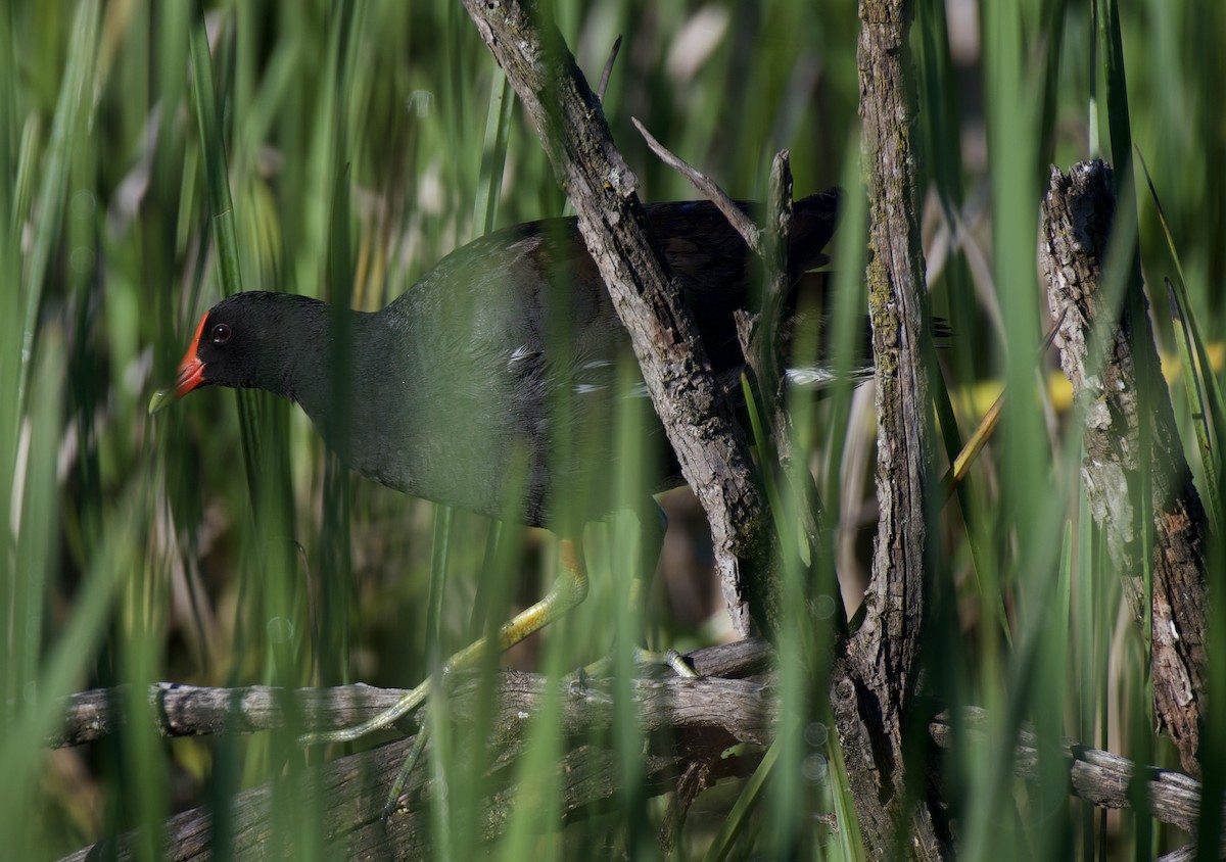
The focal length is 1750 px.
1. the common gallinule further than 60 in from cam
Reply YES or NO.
NO
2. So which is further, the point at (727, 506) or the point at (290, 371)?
The point at (290, 371)
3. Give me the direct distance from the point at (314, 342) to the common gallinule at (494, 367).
About 4.5 in
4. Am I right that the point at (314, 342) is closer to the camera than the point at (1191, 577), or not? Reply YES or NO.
NO
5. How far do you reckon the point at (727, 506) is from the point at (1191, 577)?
About 7.6 in
